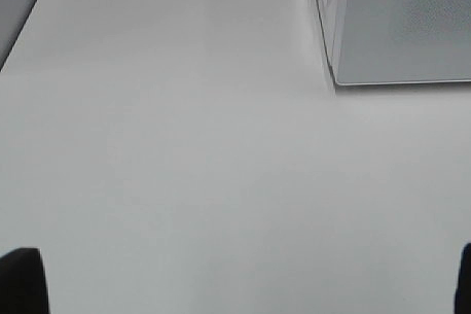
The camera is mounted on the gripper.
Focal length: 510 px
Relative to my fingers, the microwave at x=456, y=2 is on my right.
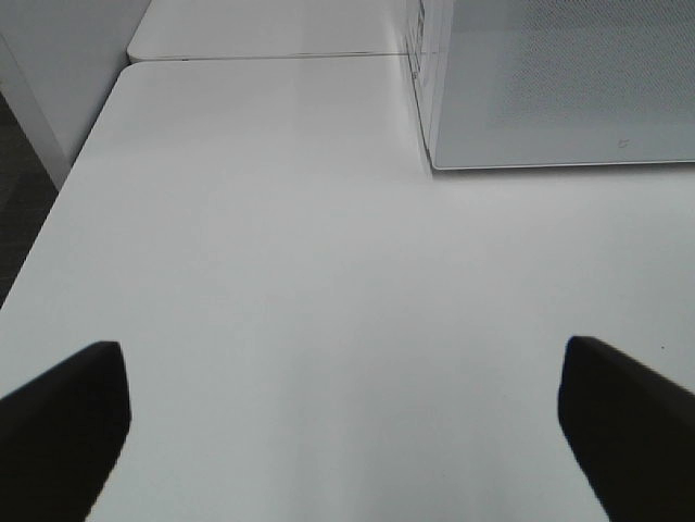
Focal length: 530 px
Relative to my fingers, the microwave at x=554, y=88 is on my right.
